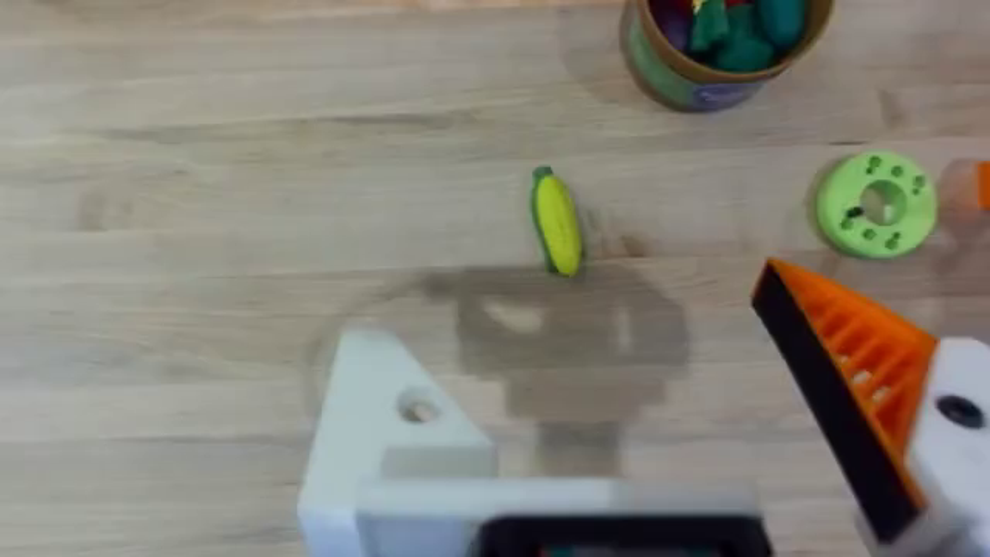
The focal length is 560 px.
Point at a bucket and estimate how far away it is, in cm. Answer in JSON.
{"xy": [720, 45], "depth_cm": 45.3}
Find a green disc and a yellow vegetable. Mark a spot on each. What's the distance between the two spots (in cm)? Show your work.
Green disc: at (876, 201), depth ≈ 49.5 cm
Yellow vegetable: at (559, 222), depth ≈ 47.5 cm
Offset across the image ≈ 28.2 cm
Depth offset = 49.5 - 47.5 = 2.0 cm
Straight-line distance = √(offset across the image² + depth offset²) = √(28.2² + 2.0²) = 28.3 cm
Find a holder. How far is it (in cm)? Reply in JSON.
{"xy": [681, 75], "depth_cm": 45.2}
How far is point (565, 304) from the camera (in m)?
0.496
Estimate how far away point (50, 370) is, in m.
0.510
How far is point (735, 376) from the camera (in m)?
0.477
